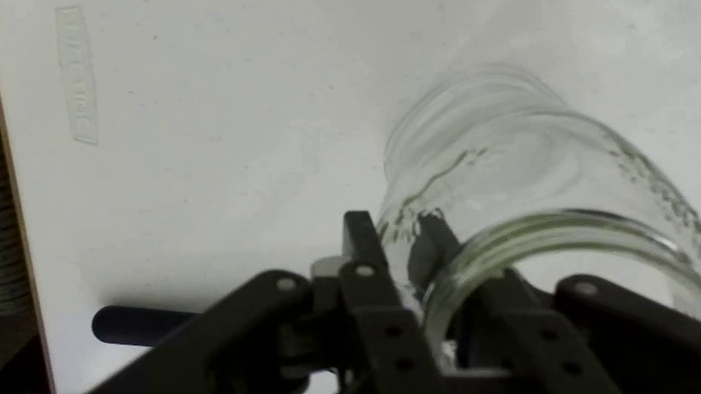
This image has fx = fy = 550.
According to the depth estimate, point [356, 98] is 278 mm from the camera.
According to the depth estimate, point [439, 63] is 267 mm from the camera.
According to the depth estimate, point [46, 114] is 304 mm from the camera.
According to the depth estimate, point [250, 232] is 317 mm from the camera.
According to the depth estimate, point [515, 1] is 252 mm from the camera.
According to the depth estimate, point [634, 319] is 114 mm from the camera.
